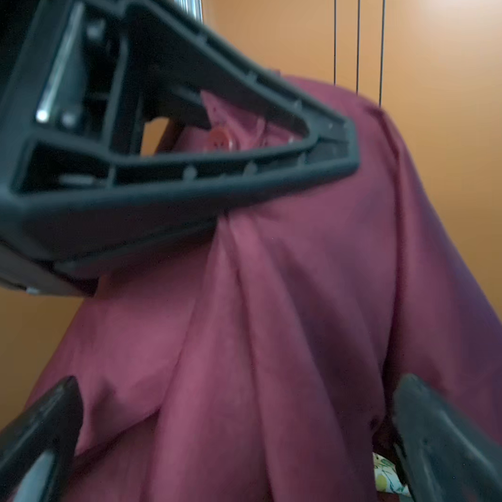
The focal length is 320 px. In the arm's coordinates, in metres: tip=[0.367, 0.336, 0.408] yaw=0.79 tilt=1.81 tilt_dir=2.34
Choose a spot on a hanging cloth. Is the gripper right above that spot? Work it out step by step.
Hanging cloth: at (286, 318)
Going straight down, the gripper lands at: (234, 390)
Error right in the image ≈ 0.014 m
Error up in the image ≈ -0.016 m (as if seen from straight overhead; perspective puts the point's pixel above the landing spot)
Image right, in the arm's axes = (cos(yaw), sin(yaw)) = (cos(0.79), sin(0.79)) = (0.704, 0.710)
Image up, in the arm's axes = (-sin(yaw), cos(yaw)) = (-0.710, 0.704)
Move = error right × image right + error up × image up = 0.014 × (0.704, 0.710) + (-0.016) × (-0.710, 0.704) = (0.021, -0.001) m
Goal = tip + move = (0.367, 0.336) + (0.021, -0.001) = (0.388, 0.335) m
Distance to move = √(0.021² + (-0.001)²) = 0.021 m
Lined up (within 0.02 m)? 0.021 ≥ 0.02, so no
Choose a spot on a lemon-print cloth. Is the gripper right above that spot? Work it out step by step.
Lemon-print cloth: at (387, 477)
Going straight down, the gripper lands at: (234, 390)
Error right in the image ≈ 0.161 m
Error up in the image ≈ 0.221 m (as if seen from straight overhead; perspective puts the point's pixel below the landing spot)
Image right, in the arm's axes = (cos(yaw), sin(yaw)) = (cos(0.79), sin(0.79)) = (0.704, 0.710)
Image up, in the arm's axes = (-sin(yaw), cos(yaw)) = (-0.710, 0.704)
Move = error right × image right + error up × image up = 0.161 × (0.704, 0.710) + 0.221 × (-0.710, 0.704) = (-0.044, 0.270) m
Goal = tip + move = (0.367, 0.336) + (-0.044, 0.270) = (0.323, 0.606) m
Distance to move = √((-0.044)² + 0.270²) = 0.274 m
Lined up (within 0.02 m)? 0.274 ≥ 0.02, so no
